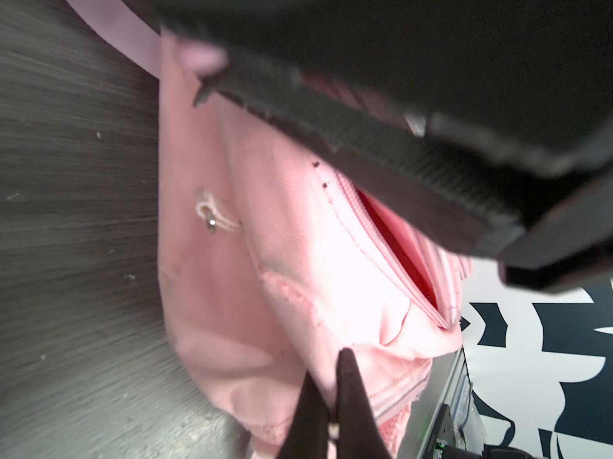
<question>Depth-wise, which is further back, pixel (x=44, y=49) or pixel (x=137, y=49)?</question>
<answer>Pixel (x=137, y=49)</answer>
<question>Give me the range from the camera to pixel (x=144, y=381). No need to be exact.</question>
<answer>14 cm</answer>
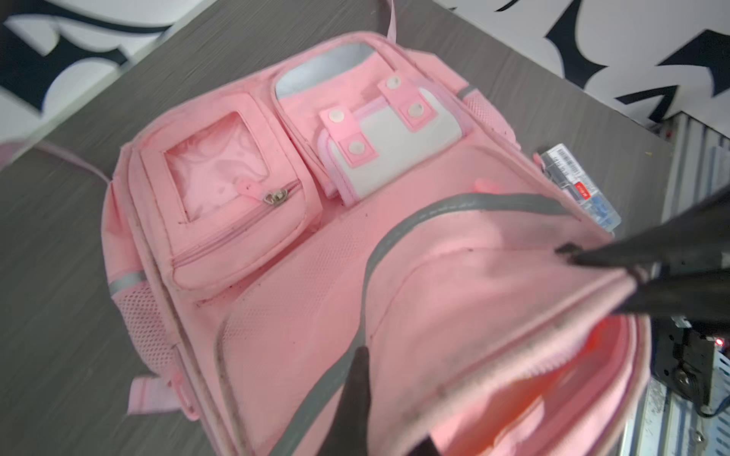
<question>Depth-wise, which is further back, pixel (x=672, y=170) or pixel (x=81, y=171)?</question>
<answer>Pixel (x=672, y=170)</answer>
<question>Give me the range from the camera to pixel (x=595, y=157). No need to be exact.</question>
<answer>39 cm</answer>
